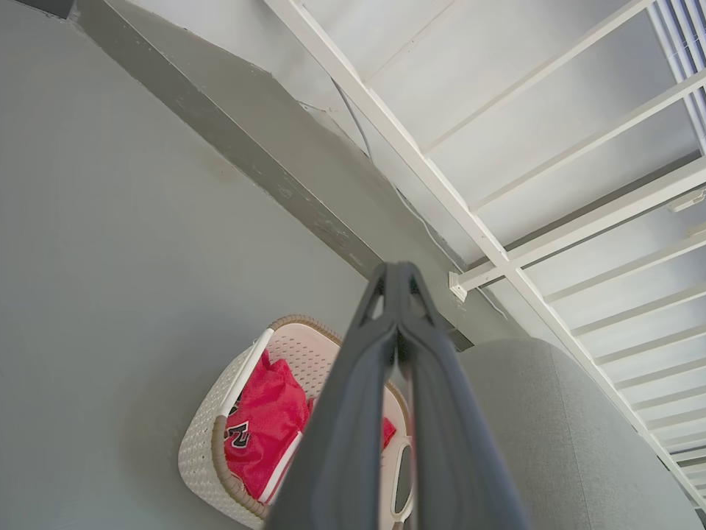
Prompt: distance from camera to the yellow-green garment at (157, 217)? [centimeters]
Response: I can't find the yellow-green garment in this picture.

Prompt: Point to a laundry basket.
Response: (201, 450)

